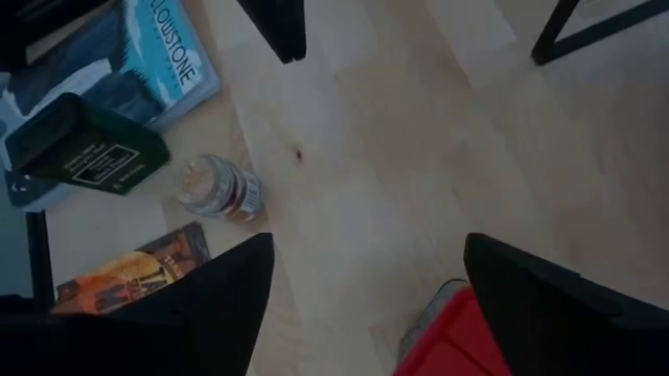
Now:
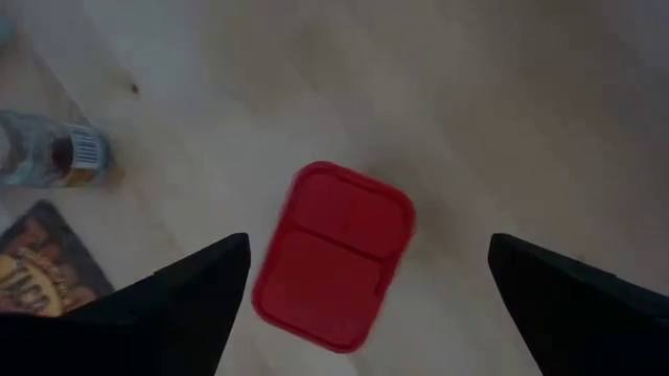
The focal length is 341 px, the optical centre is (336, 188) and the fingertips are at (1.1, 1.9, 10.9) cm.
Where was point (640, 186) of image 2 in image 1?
out of view
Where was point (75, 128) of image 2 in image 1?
[249, 177]
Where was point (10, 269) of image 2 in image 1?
[153, 271]
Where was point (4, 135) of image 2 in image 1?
[212, 175]
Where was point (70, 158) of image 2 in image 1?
[241, 202]
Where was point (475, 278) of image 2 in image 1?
out of view
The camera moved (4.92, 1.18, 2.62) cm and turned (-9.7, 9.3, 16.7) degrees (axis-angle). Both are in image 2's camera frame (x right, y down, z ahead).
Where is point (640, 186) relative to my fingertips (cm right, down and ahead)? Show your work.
Same point in image 1: out of view, so can't triangulate
Estimated depth ≈ 19.1 cm
Right of the camera ≈ 17.2 cm
Down from the camera ≈ -0.1 cm
Offset = (right, down, depth) - fingertips = (17.2, -0.1, 19.1) - (1.1, 1.9, 10.9) = (16.1, -2.0, 8.2) cm
Between the fingers? no
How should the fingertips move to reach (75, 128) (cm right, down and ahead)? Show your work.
Same point in image 1: (249, 177)
Lens distortion: small
Corrected for the turn = (249, 177) rotated by (9.7, -9.3, -16.7) degrees = (178, 153)
Parallax in x = 178 - 75 = 103 px
Pixels from centre = 178 - 336 = -158 px
Depth = (focal length * move right - pixels from centre * move ahead) / parallax = (341 * 4.92 - (-158) * 2.62) / 103 = (1677.72 - (-413.96)) / 103 = 2091.68 / 103 = 20.3 cm
Right of the camera ≈ -15.8 cm
Down from the camera ≈ -3.6 cm
Offset = (right, down, depth) - fingertips = (-15.8, -3.6, 20.3) - (1.1, 1.9, 10.9) = (-16.9, -5.5, 9.4) cm
Between the fingers? no
